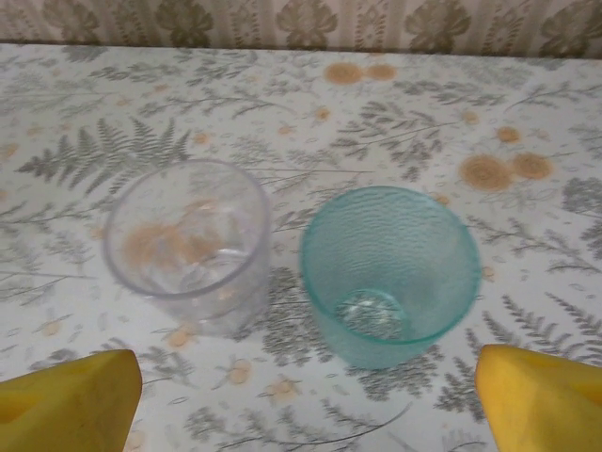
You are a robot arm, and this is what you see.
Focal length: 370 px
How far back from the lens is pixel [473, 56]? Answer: Pixel [473, 56] sits about 39.7 centimetres away.
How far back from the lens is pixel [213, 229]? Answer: Pixel [213, 229] sits about 25.7 centimetres away.
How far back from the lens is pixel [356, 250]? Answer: Pixel [356, 250] sits about 21.4 centimetres away.
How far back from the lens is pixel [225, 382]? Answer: Pixel [225, 382] sits about 22.5 centimetres away.
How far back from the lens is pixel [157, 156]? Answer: Pixel [157, 156] sits about 33.3 centimetres away.
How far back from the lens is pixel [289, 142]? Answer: Pixel [289, 142] sits about 33.7 centimetres away.
